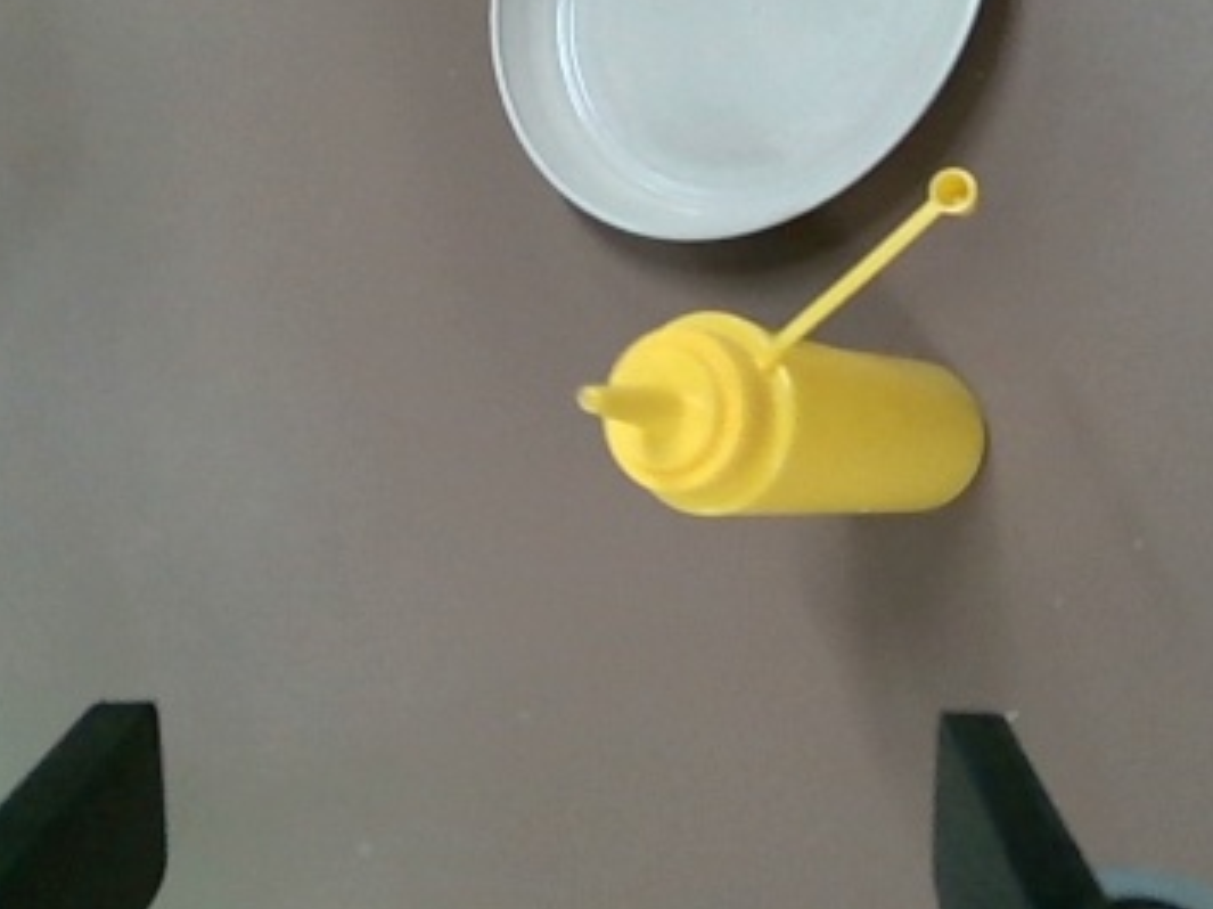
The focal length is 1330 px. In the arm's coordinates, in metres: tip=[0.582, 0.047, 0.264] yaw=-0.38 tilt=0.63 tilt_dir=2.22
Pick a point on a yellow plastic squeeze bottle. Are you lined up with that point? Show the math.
Yellow plastic squeeze bottle: pixel (726, 415)
Going straight down, the gripper lands at: (1090, 603)
Error right in the image ≈ -0.042 m
Error up in the image ≈ 0.049 m
Image right, in the arm's axes = (cos(yaw), sin(yaw)) = (cos(-0.38), sin(-0.38)) = (0.929, -0.371)
Image up, in the arm's axes = (-sin(yaw), cos(yaw)) = (0.371, 0.929)
Move = error right × image right + error up × image up = -0.042 × (0.929, -0.371) + 0.049 × (0.371, 0.929) = (-0.021, 0.061) m
Target = tip + move = (0.582, 0.047) + (-0.021, 0.061) = (0.561, 0.108) m
Length of the move = √((-0.021)² + 0.061²) = 0.065 m
Lined up (within 0.02 m)? 0.065 ≥ 0.02, so no
